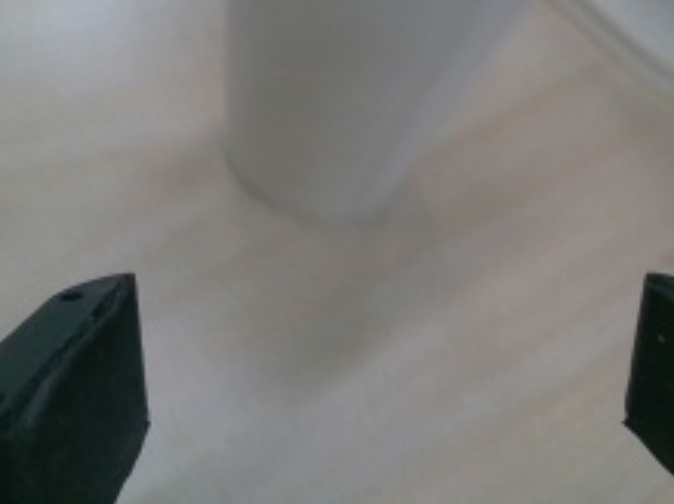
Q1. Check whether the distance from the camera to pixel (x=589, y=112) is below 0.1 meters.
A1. no

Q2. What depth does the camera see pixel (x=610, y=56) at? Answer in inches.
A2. I'd say 10.4 inches.

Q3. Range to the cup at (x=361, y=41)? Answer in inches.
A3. About 5.2 inches from the camera.

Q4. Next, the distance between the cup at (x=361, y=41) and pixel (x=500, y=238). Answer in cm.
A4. roughly 9.0 centimeters

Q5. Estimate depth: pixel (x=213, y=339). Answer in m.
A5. 0.162 meters, roughly.

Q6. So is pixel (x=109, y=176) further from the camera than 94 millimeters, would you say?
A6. yes

